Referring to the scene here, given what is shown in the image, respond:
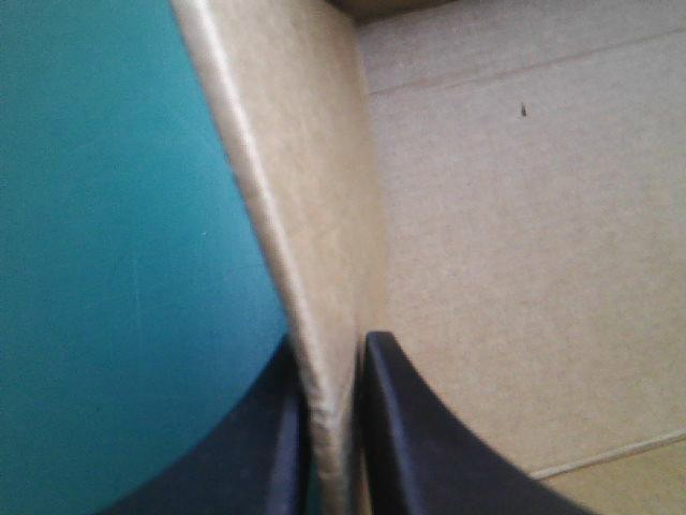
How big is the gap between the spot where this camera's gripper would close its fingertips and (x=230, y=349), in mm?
190

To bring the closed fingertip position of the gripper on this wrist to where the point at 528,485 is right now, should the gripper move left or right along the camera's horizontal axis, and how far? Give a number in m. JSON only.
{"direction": "right", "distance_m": 0.021}

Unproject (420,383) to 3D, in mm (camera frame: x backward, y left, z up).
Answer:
(-93, -14, -27)

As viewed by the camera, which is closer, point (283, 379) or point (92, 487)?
point (283, 379)

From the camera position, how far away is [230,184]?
1.092ft

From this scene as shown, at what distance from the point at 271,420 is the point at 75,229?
0.281 m

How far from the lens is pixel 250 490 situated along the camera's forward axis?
62 millimetres

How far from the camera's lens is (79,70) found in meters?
0.360

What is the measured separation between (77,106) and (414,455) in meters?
0.349

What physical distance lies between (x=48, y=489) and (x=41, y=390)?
5.0 cm

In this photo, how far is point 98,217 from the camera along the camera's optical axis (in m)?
0.322

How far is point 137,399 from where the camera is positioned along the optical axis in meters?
0.286

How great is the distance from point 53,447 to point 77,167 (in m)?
0.162

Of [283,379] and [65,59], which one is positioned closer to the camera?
[283,379]

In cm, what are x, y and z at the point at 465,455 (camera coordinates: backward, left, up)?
(-7.2, -1.7, -3.0)

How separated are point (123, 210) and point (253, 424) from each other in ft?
0.900

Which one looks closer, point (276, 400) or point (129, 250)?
point (276, 400)

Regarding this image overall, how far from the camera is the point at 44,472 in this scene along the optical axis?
0.272 metres

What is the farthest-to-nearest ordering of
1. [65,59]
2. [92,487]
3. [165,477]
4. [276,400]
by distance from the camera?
[65,59], [92,487], [276,400], [165,477]

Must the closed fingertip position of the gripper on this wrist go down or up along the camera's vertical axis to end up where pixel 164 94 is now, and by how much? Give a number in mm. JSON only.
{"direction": "up", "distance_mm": 122}

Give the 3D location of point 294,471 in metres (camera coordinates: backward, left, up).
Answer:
(-0.069, 0.006, -0.031)

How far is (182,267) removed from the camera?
312mm

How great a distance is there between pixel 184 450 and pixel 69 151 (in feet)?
0.644

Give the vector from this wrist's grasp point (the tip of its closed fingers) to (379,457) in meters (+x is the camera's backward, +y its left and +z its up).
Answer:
(0.025, -0.006, -0.009)

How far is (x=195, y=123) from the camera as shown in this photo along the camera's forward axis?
13.70 inches

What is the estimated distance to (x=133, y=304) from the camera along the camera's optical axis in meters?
0.304

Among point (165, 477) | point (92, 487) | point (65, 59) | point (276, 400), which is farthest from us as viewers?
point (65, 59)
